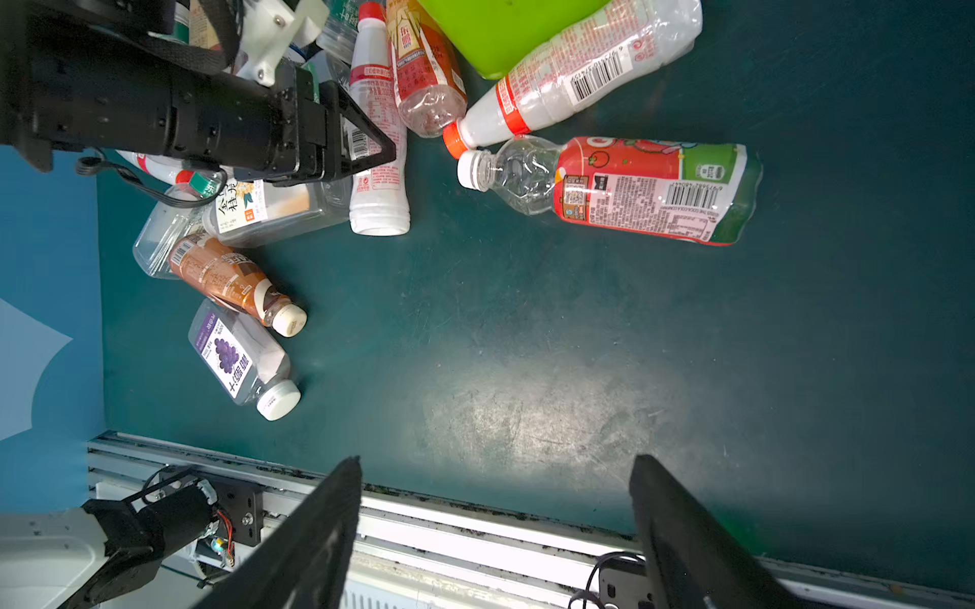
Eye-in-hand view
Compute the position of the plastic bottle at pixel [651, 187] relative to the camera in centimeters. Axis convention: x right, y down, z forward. (10.4, -5.8, 22.1)
